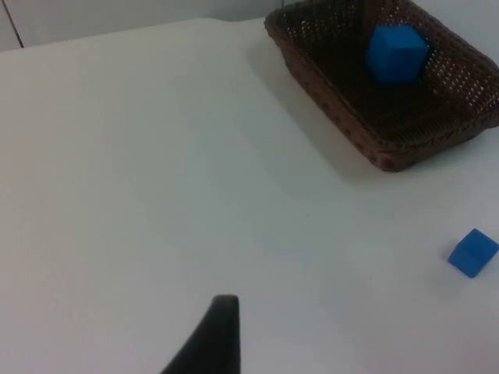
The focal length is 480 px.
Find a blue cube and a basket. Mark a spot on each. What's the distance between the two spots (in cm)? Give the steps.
Blue cube: at (398, 51), depth: about 57.3 cm
Basket: at (399, 125), depth: about 56.6 cm
Offset in the image plane: about 8.9 cm
Depth offset = 57.3 - 56.6 = 0.7 cm
Distance = sqrt(offset in the image plane^2 + depth offset^2) = sqrt(8.9^2 + 0.7^2) = 8.9 cm
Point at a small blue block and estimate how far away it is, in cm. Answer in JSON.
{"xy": [477, 248], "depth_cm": 43.5}
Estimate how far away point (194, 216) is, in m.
0.492
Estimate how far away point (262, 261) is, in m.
0.458
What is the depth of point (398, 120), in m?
0.571
